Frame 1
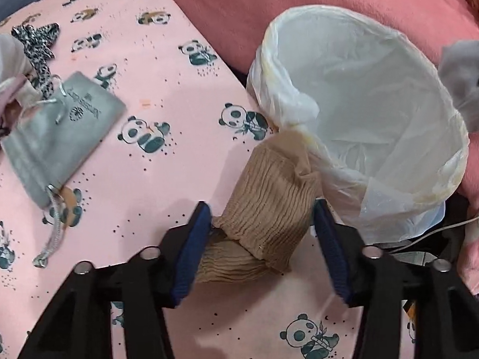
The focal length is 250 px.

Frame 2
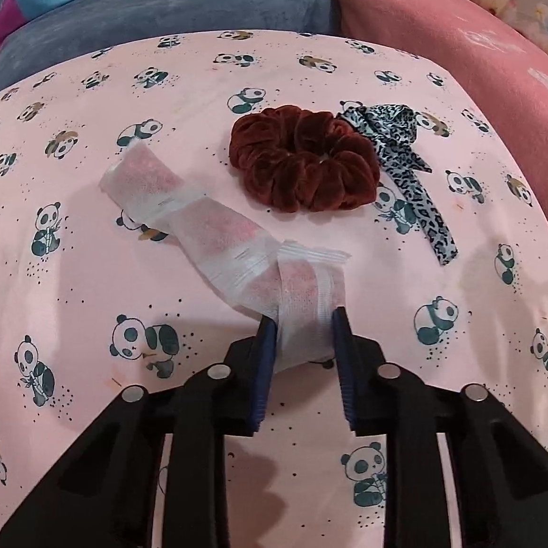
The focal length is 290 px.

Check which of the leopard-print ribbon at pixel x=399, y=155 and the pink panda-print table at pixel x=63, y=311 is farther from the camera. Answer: leopard-print ribbon
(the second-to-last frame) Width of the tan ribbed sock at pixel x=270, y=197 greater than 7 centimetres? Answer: No.
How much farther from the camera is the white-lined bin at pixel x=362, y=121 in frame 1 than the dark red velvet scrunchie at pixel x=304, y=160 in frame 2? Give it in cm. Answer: 24.1
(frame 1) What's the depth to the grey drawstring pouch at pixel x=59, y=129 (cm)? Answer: 12.8
